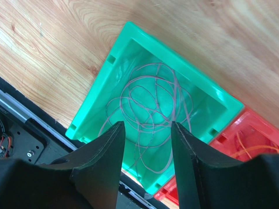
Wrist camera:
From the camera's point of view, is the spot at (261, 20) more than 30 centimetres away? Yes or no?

No

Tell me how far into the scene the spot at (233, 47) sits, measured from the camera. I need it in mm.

206 millimetres.

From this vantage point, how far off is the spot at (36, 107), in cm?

It's 32 centimetres away.

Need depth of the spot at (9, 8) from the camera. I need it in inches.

10 inches from the camera.

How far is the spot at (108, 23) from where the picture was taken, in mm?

Approximately 233 millimetres.

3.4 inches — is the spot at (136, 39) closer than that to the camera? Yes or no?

No

